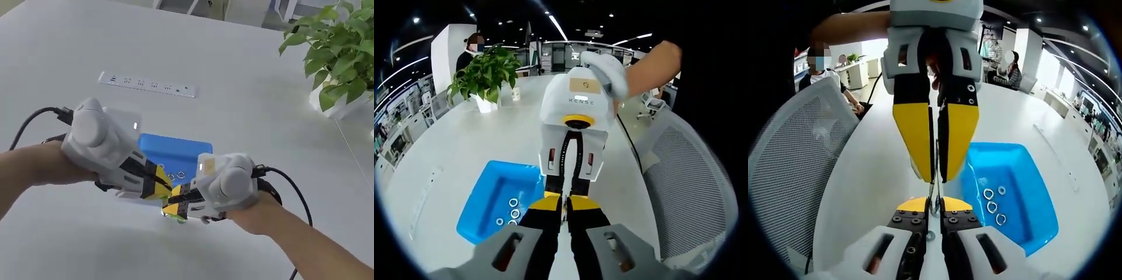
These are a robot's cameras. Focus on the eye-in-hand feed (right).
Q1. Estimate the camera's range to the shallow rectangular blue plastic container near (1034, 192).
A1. 0.135 meters

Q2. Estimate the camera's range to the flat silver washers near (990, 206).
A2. 0.150 meters

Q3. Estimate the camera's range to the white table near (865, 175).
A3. 0.175 meters

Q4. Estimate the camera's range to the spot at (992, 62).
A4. 1.602 meters

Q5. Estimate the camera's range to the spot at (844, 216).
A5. 0.117 meters

